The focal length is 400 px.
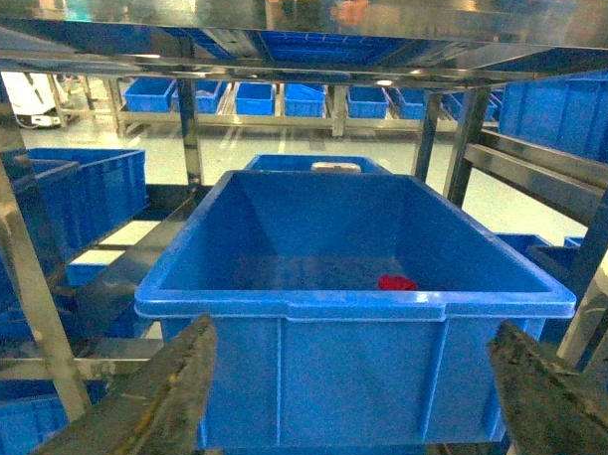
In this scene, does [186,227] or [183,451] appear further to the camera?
[186,227]

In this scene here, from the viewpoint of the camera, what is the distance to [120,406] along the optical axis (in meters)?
0.067

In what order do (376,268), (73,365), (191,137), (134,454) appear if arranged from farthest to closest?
(191,137) → (376,268) → (73,365) → (134,454)

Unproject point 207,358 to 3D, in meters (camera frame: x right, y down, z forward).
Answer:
(-0.023, 0.031, 0.093)

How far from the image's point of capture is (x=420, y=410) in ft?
1.146

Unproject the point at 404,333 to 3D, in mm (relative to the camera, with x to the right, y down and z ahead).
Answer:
(81, 85, 314)

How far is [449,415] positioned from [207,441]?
22.1 centimetres

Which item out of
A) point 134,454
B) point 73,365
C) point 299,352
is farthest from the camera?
point 73,365

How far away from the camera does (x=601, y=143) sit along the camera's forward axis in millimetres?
778

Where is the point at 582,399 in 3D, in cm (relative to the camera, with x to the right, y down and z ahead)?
(5.0, 3.1, 6.8)

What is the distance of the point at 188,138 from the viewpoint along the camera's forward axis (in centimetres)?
110.8

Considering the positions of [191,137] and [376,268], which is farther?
[191,137]

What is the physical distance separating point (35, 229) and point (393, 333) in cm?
38.9

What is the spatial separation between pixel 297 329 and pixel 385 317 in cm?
6.9

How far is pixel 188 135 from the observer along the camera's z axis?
43.47 inches

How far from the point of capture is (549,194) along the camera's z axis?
74.7 cm

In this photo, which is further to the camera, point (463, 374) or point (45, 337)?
point (45, 337)

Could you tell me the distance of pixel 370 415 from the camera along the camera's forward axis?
35.1 cm

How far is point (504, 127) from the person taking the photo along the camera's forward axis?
1178 mm

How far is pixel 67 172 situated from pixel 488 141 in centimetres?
98.6

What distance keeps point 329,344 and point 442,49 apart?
0.355 m

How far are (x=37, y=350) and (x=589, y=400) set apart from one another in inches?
24.04

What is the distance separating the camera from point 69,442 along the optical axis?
0.196ft
